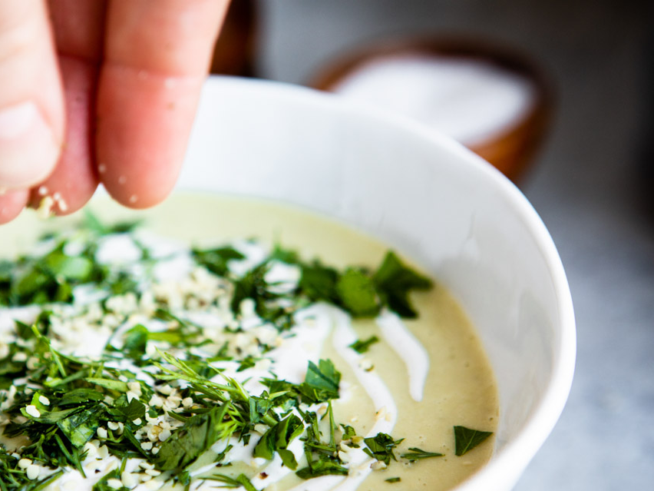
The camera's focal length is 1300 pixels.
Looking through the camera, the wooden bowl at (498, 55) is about 35.1 centimetres away.
